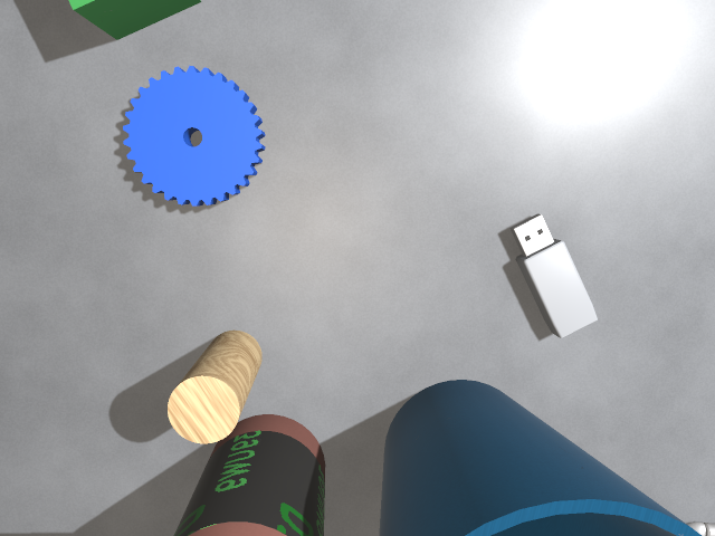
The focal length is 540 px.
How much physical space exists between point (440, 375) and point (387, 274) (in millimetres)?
47

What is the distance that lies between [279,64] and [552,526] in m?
0.194

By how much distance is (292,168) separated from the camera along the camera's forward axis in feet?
0.665

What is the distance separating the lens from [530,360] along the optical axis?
0.218m

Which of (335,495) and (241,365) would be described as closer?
(241,365)

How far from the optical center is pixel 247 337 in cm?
20.6

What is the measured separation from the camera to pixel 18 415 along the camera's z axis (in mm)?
212

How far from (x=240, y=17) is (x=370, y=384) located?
0.480ft

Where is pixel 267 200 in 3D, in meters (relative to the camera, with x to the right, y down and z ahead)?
(-0.034, -0.026, 0.204)

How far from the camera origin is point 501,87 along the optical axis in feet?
0.662

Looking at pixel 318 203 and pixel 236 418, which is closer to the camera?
pixel 236 418

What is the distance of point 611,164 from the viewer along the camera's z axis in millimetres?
208

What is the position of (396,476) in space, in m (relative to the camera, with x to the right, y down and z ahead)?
(0.012, 0.065, 0.168)

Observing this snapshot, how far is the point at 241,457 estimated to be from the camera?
182 mm

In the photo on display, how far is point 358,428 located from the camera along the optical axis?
219 mm

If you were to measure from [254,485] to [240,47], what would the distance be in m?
0.150

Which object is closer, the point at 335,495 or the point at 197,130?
the point at 197,130
